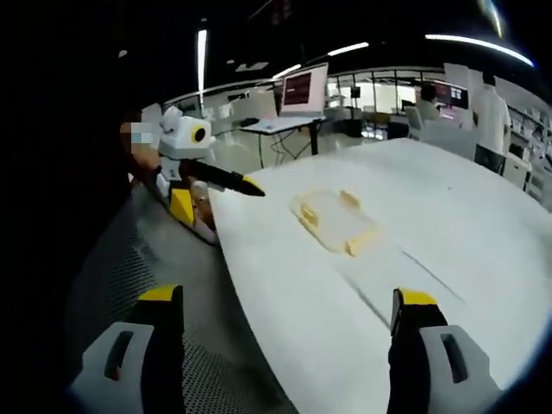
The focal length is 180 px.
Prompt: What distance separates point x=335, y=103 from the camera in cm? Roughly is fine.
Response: 464 cm

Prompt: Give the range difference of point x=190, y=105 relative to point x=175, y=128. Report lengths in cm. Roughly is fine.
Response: 417 cm

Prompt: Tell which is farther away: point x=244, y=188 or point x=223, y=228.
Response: Point x=223, y=228

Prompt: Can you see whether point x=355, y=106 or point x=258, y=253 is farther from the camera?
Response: Point x=355, y=106

